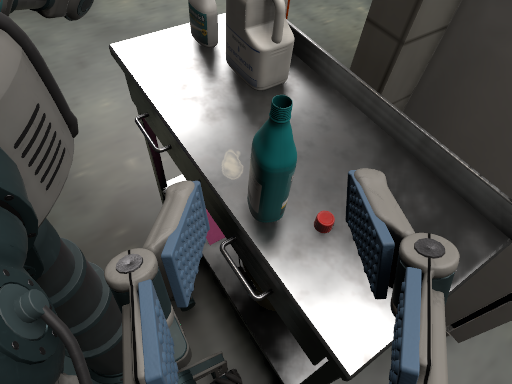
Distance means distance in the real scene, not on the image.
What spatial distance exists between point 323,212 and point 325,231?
0.119 ft

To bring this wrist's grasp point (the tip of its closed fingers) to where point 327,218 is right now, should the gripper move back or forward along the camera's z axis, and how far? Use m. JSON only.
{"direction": "forward", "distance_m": 0.525}

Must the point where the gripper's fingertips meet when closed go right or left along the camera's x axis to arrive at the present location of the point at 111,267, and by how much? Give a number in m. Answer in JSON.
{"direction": "left", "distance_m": 0.049}

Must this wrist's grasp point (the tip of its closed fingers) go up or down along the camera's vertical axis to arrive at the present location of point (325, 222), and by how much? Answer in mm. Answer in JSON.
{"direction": "down", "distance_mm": 47}

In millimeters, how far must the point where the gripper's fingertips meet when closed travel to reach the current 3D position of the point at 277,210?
509

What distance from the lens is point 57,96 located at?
1.142 feet

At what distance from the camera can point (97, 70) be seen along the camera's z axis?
87.27 inches

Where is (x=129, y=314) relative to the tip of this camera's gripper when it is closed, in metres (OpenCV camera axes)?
(-0.042, 0.024, -0.040)

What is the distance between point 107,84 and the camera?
214.6cm

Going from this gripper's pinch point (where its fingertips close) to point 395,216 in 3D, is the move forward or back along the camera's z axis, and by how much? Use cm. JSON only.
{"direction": "back", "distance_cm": 2.6}

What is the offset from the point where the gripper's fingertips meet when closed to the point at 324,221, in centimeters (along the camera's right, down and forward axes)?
(12.1, 4.6, 52.1)

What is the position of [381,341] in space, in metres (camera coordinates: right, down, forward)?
(0.202, 0.241, 0.565)

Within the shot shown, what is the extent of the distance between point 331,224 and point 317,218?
2.8cm

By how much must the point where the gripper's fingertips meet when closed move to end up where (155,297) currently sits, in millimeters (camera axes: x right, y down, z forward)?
(-35, 19, -39)

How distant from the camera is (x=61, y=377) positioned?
0.208 metres

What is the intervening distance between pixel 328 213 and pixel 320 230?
0.117ft

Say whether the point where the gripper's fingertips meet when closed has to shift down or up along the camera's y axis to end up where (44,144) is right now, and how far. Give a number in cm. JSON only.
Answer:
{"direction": "up", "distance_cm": 5.3}

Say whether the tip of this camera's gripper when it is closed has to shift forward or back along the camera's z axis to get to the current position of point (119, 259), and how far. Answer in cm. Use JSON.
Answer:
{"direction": "back", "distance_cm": 3.2}

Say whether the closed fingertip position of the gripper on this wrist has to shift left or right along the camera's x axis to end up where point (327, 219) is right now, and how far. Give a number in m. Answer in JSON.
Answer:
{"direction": "right", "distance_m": 0.127}

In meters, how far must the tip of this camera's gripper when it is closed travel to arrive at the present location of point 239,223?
0.542
